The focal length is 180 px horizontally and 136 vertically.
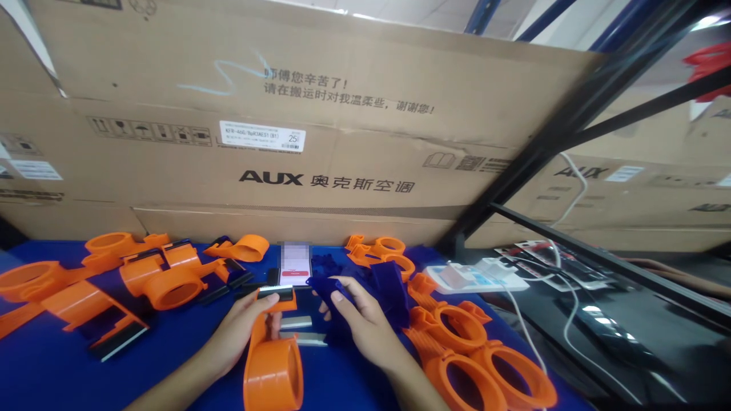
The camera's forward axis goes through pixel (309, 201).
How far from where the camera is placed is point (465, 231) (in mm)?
507

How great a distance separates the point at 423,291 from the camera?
405 millimetres

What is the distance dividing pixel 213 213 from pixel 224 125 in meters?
0.261

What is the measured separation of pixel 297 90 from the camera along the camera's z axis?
11.40 inches

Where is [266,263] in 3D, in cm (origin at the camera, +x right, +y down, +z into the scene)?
(-10.8, 20.5, 45.4)

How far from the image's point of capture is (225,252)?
0.444 metres

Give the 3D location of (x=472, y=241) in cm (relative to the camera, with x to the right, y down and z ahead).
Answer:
(51.6, 16.6, 57.8)

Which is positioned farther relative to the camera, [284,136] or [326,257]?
[326,257]

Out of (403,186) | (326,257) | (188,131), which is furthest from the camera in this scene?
(326,257)

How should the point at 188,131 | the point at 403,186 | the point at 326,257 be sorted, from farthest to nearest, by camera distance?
1. the point at 326,257
2. the point at 403,186
3. the point at 188,131

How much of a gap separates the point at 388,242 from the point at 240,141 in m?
0.503

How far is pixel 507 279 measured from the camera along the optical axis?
1.463 ft

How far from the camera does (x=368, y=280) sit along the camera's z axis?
417 mm

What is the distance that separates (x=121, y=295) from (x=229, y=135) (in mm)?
524

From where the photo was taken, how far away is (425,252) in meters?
0.575

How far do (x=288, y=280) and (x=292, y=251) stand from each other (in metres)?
0.107

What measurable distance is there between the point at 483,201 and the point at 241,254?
617 mm

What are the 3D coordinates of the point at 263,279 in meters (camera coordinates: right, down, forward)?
(-0.105, 0.234, 0.412)

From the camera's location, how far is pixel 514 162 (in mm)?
399

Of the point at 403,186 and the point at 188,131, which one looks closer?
the point at 188,131

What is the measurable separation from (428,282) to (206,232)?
0.556 metres

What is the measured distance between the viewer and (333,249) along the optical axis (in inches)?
20.31
